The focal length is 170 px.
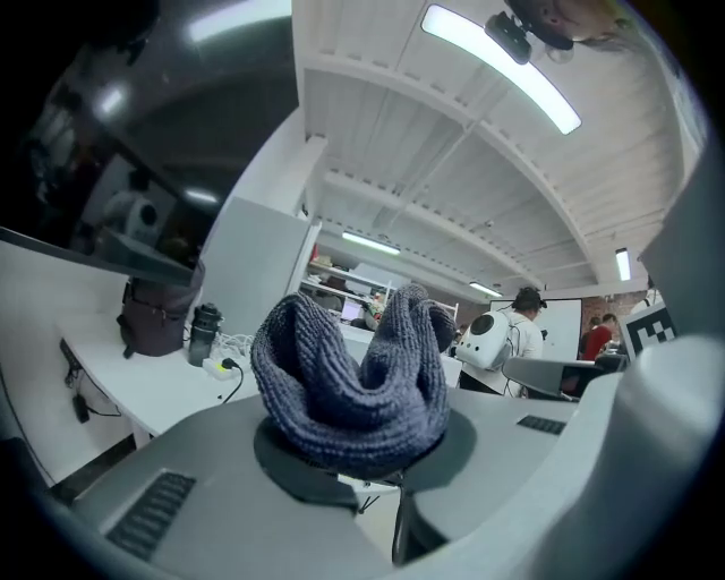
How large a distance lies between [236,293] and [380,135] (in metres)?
2.060

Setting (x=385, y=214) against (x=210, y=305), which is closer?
(x=210, y=305)

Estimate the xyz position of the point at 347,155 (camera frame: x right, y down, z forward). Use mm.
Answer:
(-166, -1718, 1904)

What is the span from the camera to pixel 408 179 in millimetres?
2057

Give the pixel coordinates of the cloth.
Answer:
(351,385)

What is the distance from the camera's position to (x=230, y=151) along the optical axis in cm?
29.8

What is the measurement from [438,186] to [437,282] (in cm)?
308.5

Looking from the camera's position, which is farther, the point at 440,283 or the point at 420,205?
the point at 440,283

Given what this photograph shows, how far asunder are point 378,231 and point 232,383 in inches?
144.58

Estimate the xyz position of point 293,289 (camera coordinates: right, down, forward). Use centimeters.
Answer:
(-36.2, 1.2, 90.3)

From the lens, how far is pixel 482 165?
144.8 centimetres

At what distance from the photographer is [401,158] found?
68.64 inches

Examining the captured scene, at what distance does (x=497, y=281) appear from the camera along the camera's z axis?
3947mm

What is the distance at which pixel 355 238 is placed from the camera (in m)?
3.243

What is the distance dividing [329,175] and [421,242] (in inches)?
94.03

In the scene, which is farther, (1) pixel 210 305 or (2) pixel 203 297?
(2) pixel 203 297

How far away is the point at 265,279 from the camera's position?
2.788ft

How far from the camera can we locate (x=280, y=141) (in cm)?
108.8
